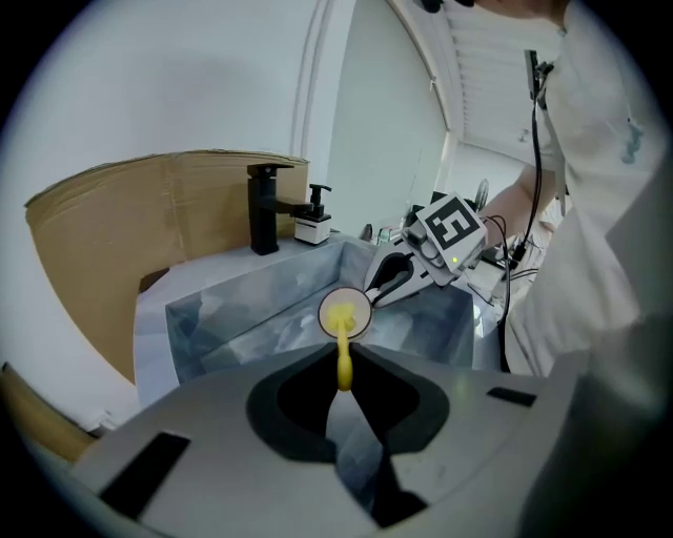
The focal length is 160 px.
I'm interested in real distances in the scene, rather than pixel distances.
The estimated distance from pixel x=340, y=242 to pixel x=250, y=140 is 34 cm.
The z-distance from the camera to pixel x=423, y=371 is 6 cm.
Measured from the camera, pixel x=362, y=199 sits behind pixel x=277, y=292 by 76 cm.
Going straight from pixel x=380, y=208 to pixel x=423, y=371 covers 146 cm.
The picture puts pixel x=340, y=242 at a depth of 43 cm.
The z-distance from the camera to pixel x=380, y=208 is 136 cm.
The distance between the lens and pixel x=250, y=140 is 27 cm.
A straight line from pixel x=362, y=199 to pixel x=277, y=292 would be 98 cm long.
